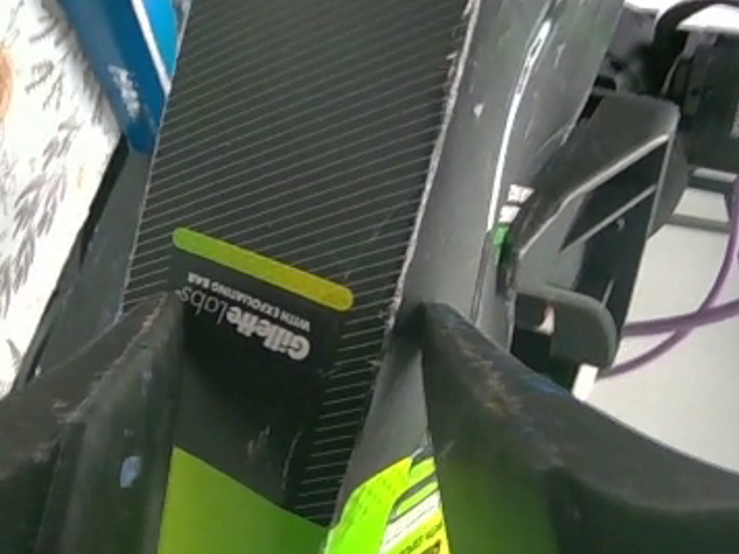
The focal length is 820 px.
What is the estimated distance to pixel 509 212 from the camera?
7.40 inches

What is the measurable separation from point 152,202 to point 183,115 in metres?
0.02

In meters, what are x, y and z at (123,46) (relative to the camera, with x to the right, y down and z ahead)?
(-0.105, -0.098, 0.334)

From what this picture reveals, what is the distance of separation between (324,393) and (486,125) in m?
0.06

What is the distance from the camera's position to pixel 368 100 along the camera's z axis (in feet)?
0.42

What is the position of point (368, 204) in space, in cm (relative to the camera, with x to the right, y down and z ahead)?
(0.0, -1.2, 12.9)

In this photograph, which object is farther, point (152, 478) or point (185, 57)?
point (185, 57)

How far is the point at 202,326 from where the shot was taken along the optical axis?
139mm

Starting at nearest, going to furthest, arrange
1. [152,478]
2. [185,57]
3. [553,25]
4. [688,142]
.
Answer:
[152,478] < [185,57] < [553,25] < [688,142]

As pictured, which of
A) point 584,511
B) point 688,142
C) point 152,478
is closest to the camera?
point 584,511

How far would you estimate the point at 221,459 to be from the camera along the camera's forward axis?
0.453 ft

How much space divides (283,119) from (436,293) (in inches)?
1.60

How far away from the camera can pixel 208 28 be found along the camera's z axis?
0.14 m

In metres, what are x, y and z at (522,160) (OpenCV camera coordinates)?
(0.033, -0.026, 0.181)

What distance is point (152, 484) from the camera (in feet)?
0.38

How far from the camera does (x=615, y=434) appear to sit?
0.09 meters

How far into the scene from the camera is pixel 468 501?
106 mm

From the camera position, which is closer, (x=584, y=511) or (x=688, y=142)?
(x=584, y=511)

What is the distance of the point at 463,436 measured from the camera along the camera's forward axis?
109 mm

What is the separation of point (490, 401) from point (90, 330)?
14.85 inches

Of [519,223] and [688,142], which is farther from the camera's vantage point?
[688,142]

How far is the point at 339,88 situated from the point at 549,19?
55 millimetres

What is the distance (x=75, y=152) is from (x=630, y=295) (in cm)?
24.9
